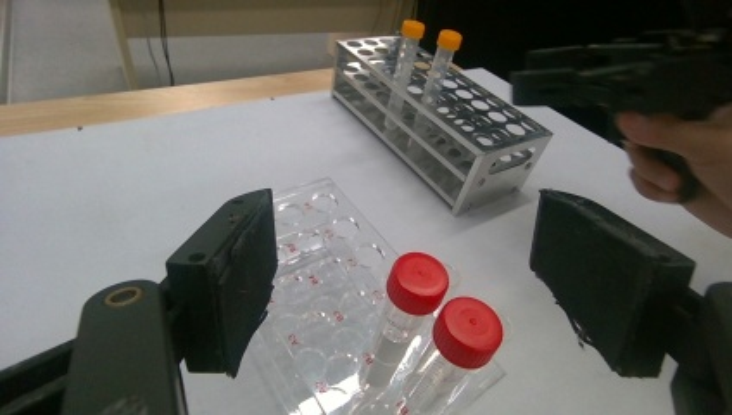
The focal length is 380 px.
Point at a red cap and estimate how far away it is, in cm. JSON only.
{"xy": [418, 277], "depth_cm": 13.0}
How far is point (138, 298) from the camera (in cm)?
6.2
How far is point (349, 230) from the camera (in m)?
0.22
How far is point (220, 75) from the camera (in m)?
1.99
